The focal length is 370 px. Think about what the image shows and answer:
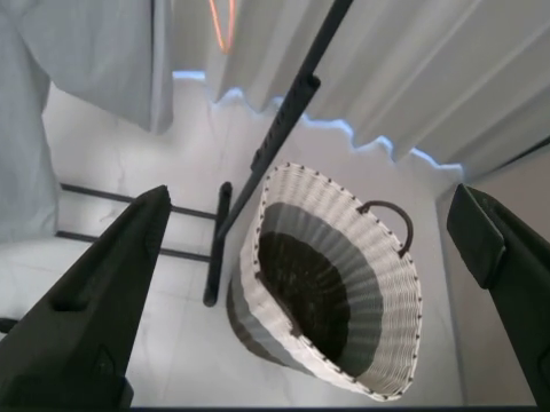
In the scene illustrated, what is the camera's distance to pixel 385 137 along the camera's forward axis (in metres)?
1.575

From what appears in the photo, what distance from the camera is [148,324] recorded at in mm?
1035

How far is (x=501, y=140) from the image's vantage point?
149.4cm

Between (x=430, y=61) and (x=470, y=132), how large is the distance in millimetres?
463

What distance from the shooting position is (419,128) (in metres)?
1.437

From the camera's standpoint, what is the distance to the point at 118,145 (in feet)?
4.012

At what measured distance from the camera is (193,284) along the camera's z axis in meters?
1.121

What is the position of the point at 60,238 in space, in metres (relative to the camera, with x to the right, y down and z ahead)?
(-0.608, 0.092, 1.054)

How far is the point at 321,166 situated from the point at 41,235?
3.192 feet

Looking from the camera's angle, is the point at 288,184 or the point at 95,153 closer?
the point at 288,184

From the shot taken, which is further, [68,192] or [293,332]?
[68,192]

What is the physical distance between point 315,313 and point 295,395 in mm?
245

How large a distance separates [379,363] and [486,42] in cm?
95.8

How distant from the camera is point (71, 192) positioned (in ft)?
3.648

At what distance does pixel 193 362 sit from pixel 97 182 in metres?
0.612

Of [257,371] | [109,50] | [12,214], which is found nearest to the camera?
[109,50]

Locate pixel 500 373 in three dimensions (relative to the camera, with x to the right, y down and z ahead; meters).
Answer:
(0.720, 0.537, 1.154)

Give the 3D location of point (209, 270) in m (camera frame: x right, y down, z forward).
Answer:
(-0.201, 0.197, 1.136)

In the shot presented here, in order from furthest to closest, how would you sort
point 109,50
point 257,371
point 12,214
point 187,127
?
point 187,127
point 257,371
point 12,214
point 109,50

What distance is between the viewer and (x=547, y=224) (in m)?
1.139

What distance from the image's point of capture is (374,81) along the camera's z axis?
52.03 inches

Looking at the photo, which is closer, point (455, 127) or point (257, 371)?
point (257, 371)

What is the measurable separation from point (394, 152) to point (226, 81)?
76.6cm
